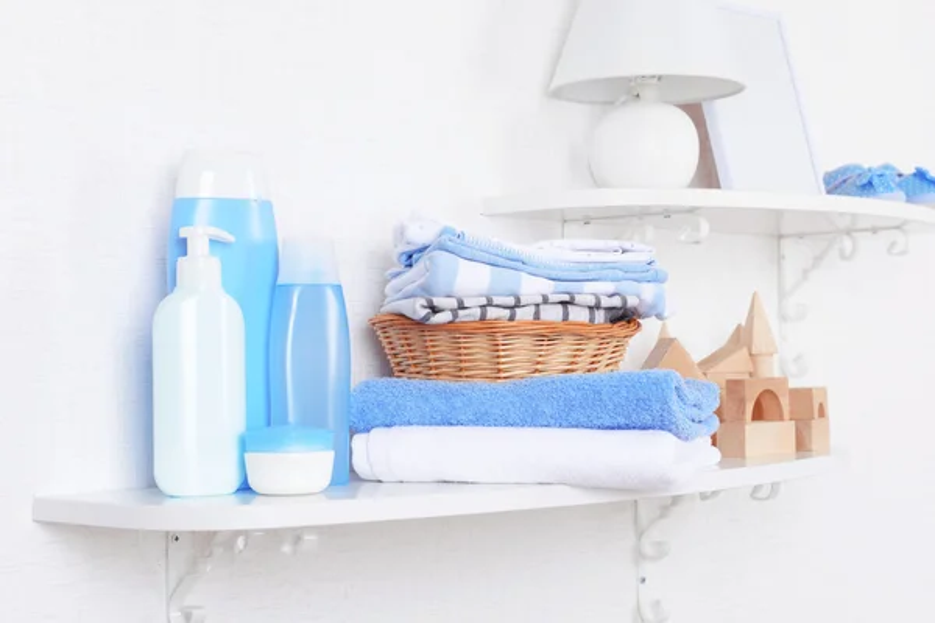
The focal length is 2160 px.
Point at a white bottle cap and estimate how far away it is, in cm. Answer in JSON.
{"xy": [222, 176], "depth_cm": 182.2}
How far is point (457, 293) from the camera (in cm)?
192.3
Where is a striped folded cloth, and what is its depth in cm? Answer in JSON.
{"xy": [518, 307], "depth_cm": 193.9}
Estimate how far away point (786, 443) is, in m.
2.239
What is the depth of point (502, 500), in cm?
181.5
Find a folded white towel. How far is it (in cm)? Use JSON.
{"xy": [530, 455], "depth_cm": 186.3}
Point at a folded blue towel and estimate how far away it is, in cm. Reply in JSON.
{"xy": [544, 402], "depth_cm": 188.0}
